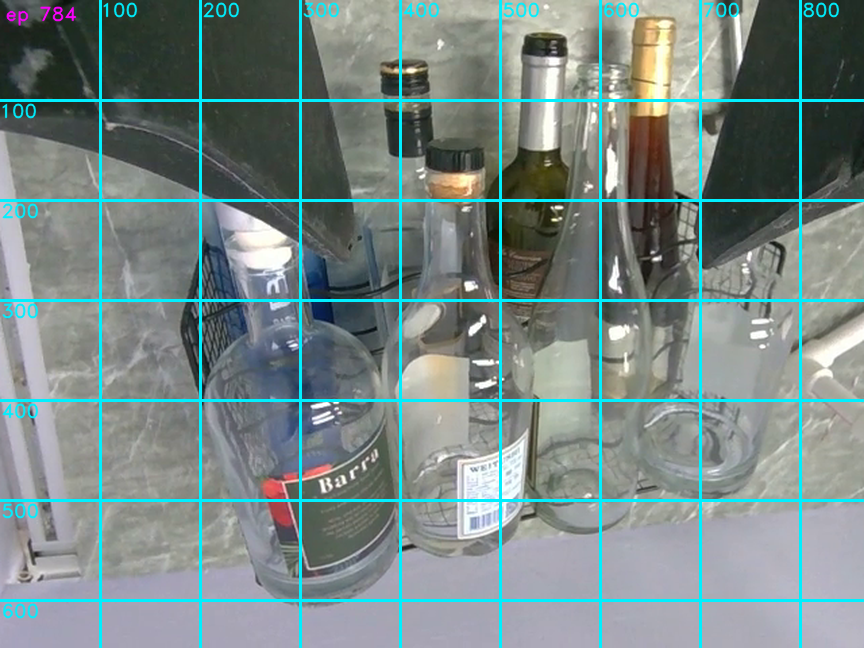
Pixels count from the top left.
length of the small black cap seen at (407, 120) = 5.5 centimeters
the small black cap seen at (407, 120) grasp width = 2.7 centimeters
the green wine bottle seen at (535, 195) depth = 40.2 centimeters
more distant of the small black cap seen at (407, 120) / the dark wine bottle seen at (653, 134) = The dark wine bottle
